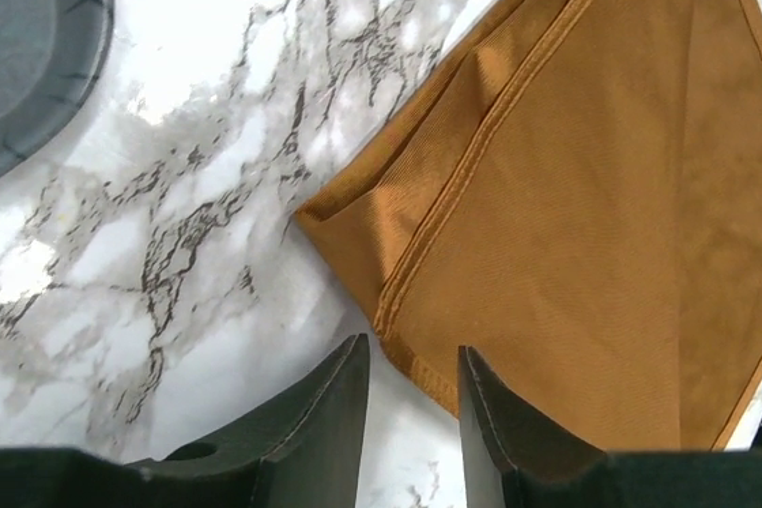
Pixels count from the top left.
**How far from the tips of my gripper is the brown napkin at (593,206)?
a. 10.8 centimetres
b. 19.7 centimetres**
a.

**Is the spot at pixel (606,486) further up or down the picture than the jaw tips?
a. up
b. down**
b.

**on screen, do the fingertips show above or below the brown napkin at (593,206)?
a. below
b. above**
a.

